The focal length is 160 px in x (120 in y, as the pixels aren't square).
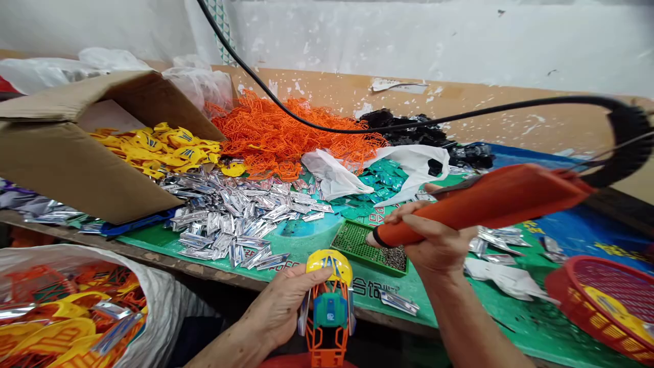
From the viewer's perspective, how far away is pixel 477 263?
0.312 meters

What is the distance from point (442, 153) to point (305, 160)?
40.3cm

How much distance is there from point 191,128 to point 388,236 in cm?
62.7

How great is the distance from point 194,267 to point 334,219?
0.922 ft

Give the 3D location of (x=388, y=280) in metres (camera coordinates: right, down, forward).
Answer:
(0.119, 0.218, 0.281)

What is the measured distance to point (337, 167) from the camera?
1.409 ft

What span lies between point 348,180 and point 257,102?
21.88 inches

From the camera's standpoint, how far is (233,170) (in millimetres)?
515

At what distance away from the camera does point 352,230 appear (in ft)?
1.149

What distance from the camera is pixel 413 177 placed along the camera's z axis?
45.7 cm

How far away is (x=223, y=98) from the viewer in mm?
584

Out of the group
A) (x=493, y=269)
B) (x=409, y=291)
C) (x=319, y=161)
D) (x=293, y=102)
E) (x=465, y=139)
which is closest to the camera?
(x=409, y=291)

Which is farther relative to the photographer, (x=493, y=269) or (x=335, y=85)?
(x=335, y=85)

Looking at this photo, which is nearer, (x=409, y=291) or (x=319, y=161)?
(x=409, y=291)

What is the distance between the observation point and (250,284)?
252 mm

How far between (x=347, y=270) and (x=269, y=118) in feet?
2.072

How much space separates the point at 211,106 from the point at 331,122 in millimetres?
421

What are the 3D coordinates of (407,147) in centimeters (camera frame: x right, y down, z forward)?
(26.7, -15.5, 49.2)

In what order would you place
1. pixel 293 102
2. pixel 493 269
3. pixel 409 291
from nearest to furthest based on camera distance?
pixel 409 291 → pixel 493 269 → pixel 293 102

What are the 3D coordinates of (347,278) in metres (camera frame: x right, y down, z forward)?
(0.039, 0.170, 0.225)

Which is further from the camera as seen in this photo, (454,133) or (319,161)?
(454,133)

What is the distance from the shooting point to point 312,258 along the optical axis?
244mm

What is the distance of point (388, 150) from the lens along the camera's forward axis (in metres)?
0.504
